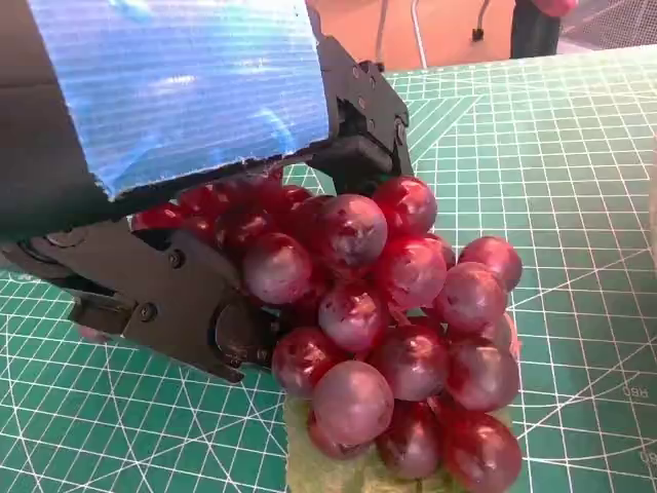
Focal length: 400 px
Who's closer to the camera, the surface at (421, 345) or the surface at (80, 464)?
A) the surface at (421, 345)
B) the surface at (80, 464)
A)
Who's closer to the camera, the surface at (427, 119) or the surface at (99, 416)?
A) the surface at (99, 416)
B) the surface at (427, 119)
A)
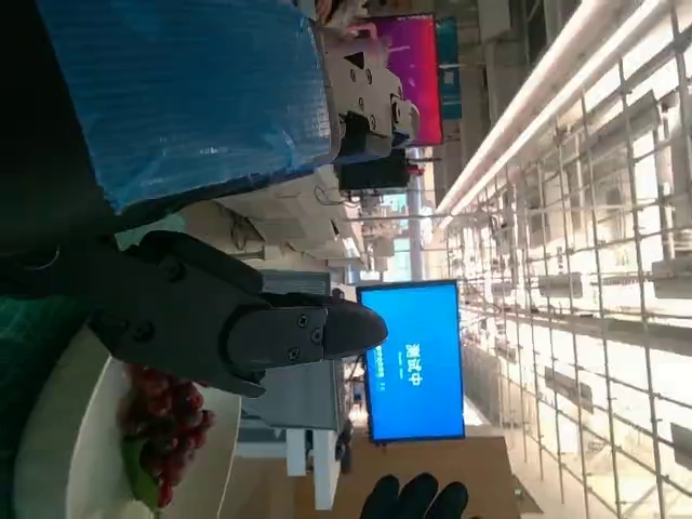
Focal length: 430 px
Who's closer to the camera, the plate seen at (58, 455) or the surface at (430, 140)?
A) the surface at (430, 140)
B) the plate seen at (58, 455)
B)
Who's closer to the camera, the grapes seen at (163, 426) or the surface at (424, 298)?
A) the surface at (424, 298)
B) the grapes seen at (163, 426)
B)
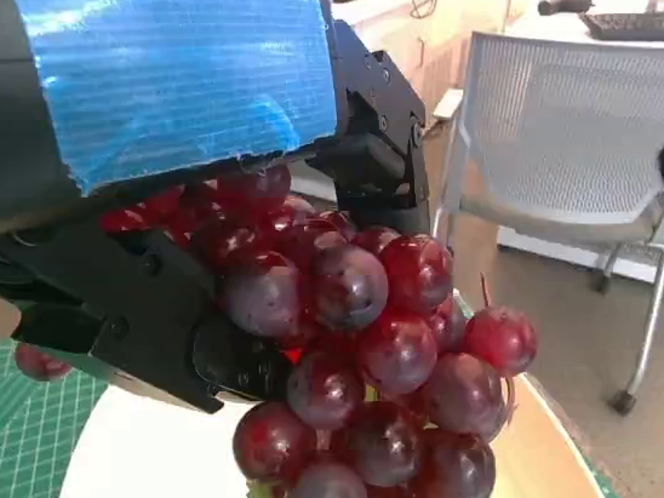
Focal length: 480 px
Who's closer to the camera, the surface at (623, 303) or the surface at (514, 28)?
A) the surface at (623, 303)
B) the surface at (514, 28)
B)
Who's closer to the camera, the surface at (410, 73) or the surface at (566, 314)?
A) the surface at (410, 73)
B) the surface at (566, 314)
B)
